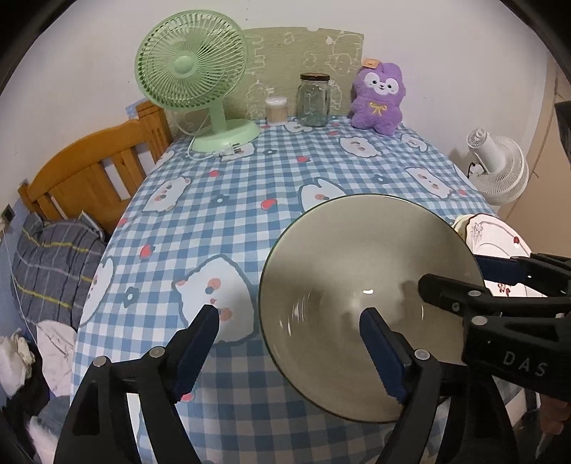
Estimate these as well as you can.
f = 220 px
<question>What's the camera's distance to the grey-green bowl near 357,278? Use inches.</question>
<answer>5.8 in.</answer>
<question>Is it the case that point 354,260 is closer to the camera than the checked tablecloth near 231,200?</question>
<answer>Yes.</answer>
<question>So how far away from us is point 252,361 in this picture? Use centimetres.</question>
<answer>17.1 cm.</answer>
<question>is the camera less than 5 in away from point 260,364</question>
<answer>No.</answer>
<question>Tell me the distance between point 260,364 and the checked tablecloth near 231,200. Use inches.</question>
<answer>9.0 in.</answer>
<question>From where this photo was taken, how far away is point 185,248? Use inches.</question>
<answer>10.0 in.</answer>
